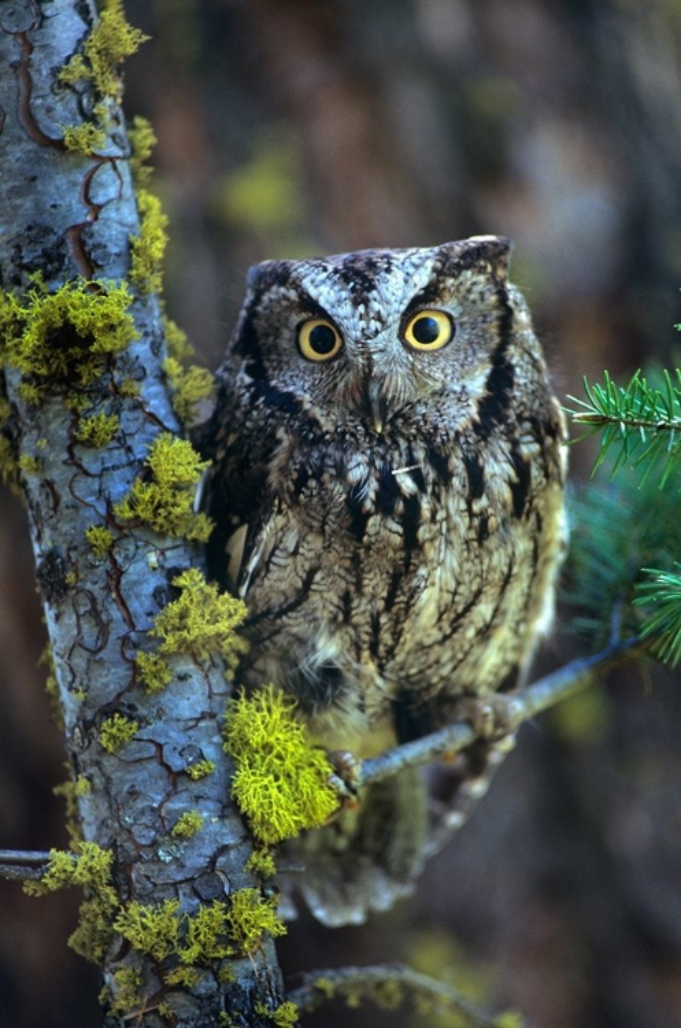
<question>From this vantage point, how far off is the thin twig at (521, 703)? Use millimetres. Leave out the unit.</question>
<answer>433</answer>
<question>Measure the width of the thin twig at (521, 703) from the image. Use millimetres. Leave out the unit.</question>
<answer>8</answer>
